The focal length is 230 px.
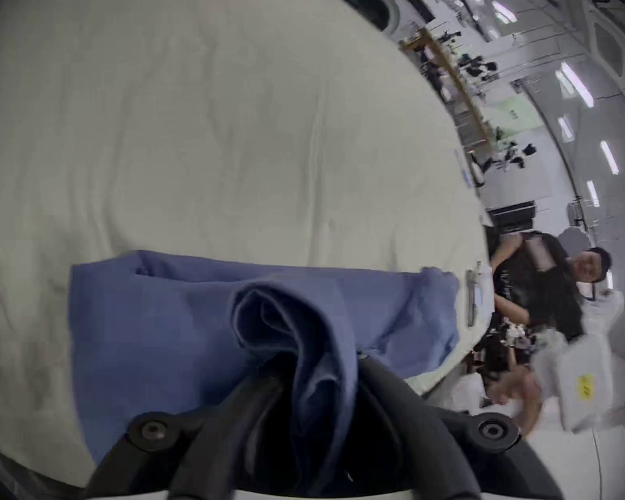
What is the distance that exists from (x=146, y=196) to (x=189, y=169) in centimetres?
3.7

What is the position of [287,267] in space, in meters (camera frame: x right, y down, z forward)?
(-0.020, 0.014, 0.175)

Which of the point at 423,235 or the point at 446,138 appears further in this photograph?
the point at 446,138

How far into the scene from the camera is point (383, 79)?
40.8 centimetres

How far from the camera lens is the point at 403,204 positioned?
32.4cm

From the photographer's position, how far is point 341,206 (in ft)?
0.755

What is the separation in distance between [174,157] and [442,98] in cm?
474.5

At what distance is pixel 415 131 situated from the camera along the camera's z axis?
1.478ft

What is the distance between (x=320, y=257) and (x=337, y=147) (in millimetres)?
133

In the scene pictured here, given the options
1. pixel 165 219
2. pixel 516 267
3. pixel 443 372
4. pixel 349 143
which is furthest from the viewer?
pixel 516 267

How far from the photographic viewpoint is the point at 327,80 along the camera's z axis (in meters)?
0.260

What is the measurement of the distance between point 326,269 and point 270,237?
5.6cm

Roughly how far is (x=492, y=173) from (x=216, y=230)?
524.9cm

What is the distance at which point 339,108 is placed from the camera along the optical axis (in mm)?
264

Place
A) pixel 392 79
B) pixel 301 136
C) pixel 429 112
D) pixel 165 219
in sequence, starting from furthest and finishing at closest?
pixel 429 112
pixel 392 79
pixel 301 136
pixel 165 219

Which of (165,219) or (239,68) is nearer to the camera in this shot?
(165,219)

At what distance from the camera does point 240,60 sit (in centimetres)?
17.3

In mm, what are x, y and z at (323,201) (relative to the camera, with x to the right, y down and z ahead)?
(11, -47, 214)

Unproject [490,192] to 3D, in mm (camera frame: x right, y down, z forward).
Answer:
(3725, -1163, 3648)

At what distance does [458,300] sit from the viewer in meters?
0.453

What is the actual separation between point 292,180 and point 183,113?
0.111 metres

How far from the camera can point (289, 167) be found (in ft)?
0.637
